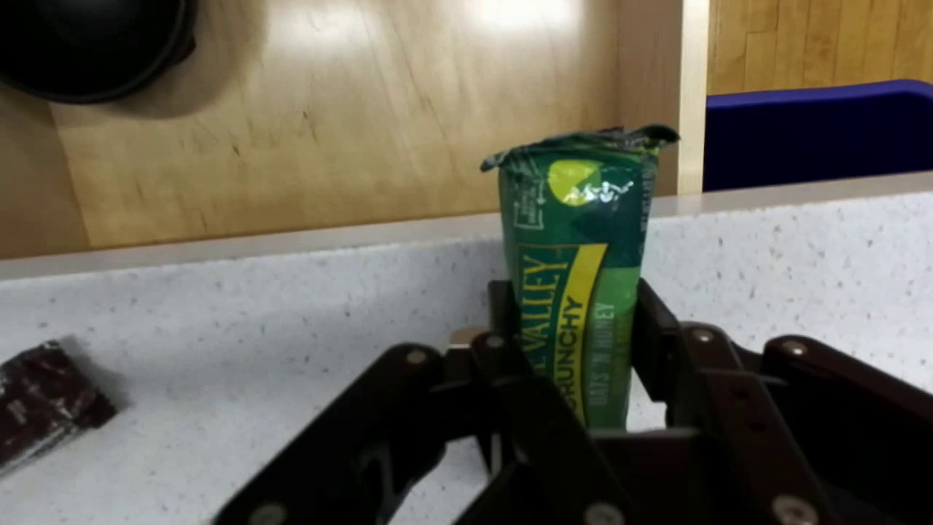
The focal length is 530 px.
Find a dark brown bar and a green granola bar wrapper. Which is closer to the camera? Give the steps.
Dark brown bar: pixel (48, 401), depth ~ 18.2 cm
Green granola bar wrapper: pixel (573, 212), depth ~ 13.4 cm
Compare the depths: 13.4 < 18.2
Answer: green granola bar wrapper
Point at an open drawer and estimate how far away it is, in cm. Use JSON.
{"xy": [328, 160], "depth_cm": 33.2}
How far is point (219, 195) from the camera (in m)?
0.335
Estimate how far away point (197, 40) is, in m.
0.310
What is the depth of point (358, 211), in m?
0.342
